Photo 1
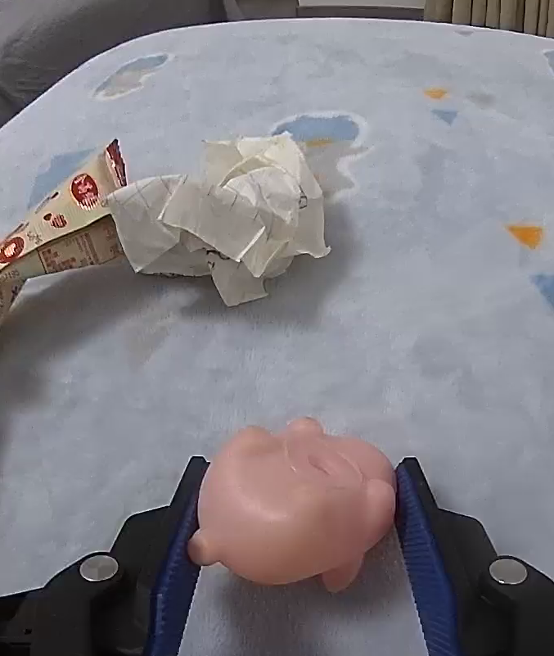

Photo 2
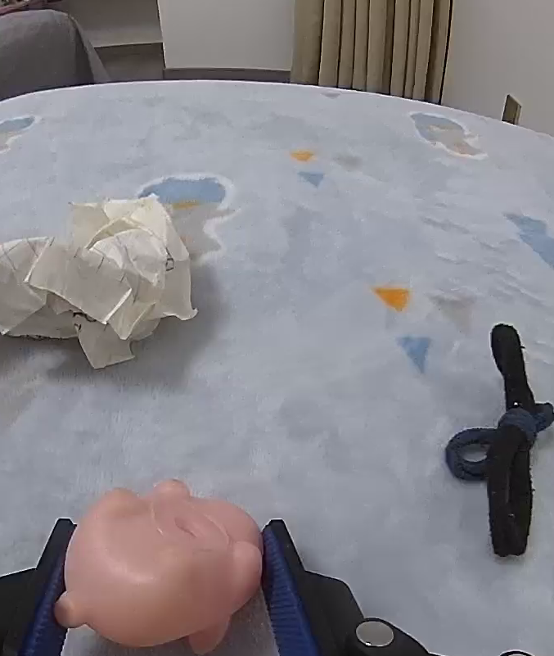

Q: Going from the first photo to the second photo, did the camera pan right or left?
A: Right
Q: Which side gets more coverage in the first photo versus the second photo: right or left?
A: Left
